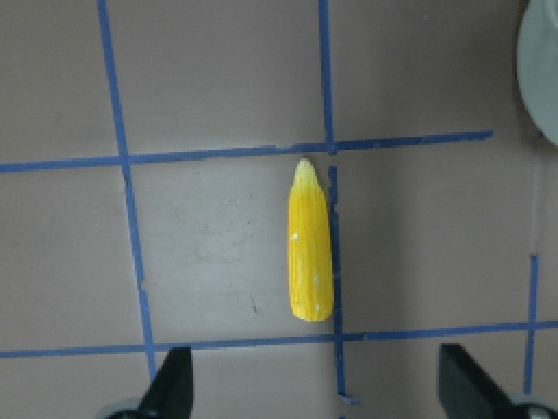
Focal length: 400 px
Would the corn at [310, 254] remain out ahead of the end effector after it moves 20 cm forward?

yes

